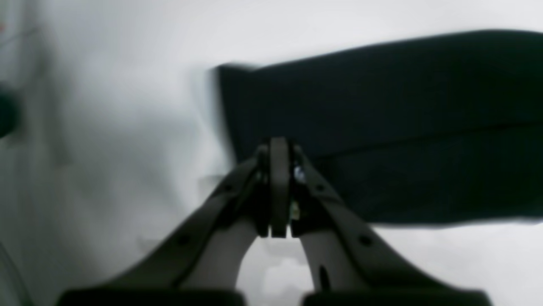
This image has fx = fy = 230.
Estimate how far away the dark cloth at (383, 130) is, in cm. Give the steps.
Physical span ≈ 14.3 cm
Opposite edges: (379, 44), (389, 222)
Span in pixels = sqrt((389 - 379)^2 + (222 - 44)^2) = 178 px
Depth = focal length * physical span / span in pixels = 230 * 14.3 / 178 = 18.5 cm
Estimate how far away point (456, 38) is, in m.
0.167
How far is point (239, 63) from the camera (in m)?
0.193
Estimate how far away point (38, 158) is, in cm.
24.5
